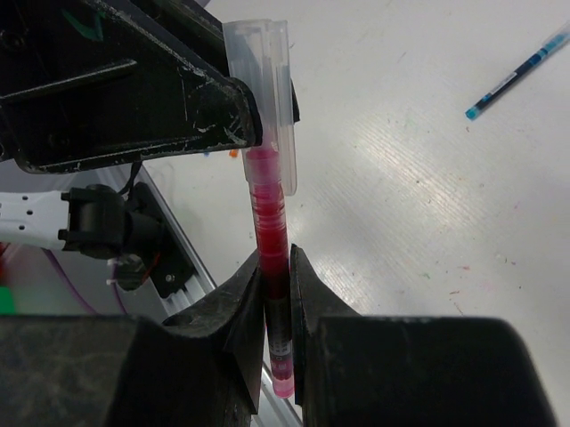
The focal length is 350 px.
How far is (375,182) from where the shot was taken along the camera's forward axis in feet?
1.344

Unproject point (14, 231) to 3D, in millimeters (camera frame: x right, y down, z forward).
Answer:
(-303, 22, 379)

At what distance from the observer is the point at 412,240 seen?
377 millimetres

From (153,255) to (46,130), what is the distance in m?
0.447

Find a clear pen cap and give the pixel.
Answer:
(268, 81)

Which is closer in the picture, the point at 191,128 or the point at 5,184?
the point at 191,128

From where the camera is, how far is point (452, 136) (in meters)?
0.379

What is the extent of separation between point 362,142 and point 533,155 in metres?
0.177

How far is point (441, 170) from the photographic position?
1.242 feet

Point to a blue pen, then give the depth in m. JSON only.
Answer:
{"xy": [521, 76], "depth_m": 0.357}

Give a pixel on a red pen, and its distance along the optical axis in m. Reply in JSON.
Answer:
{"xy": [270, 231], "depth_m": 0.103}

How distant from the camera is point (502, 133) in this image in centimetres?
35.7

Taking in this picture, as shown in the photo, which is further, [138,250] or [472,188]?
[138,250]

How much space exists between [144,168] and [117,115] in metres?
0.543

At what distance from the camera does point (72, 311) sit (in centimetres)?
61.6

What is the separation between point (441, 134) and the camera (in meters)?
0.386

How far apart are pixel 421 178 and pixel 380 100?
0.369ft

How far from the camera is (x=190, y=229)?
1.728 feet

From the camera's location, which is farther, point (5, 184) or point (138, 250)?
point (5, 184)

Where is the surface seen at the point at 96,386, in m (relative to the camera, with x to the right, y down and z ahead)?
(-0.018, 0.016, 0.031)
